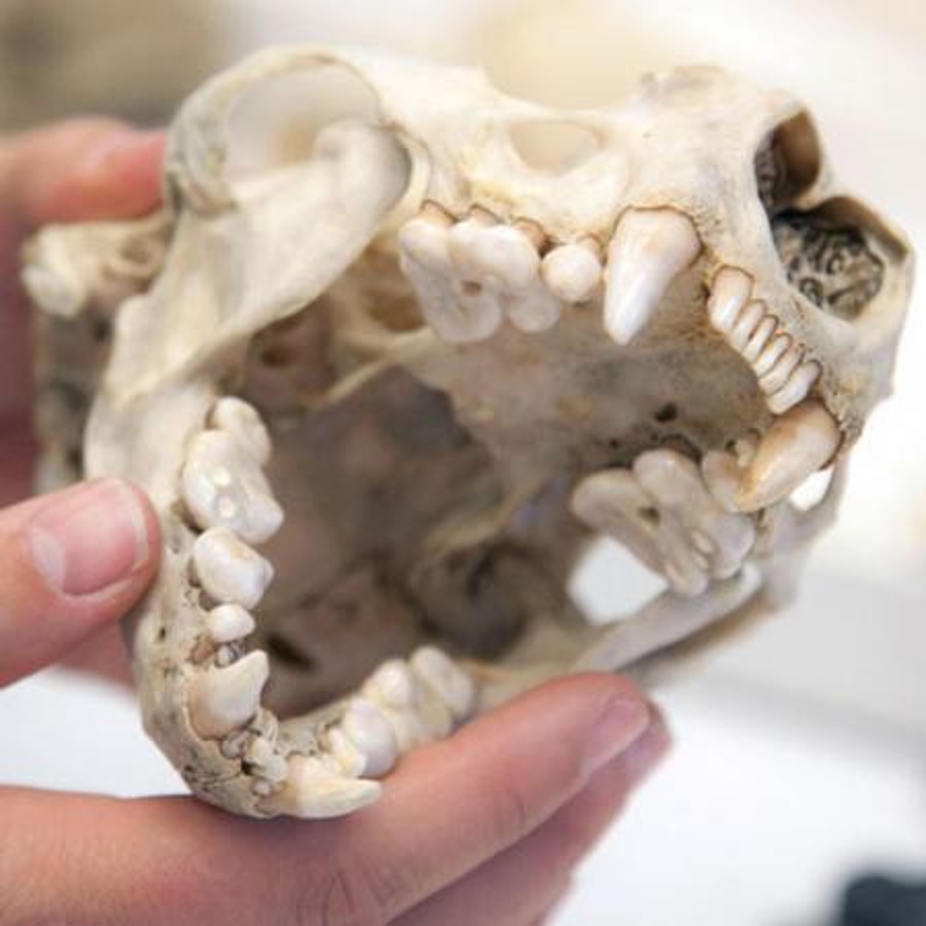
- required jaw opening for the animal skull near (x=457, y=400): 9 centimeters
- greater camera distance (the animal skull near (x=457, y=400), the tooth row near (x=490, y=274)): the animal skull
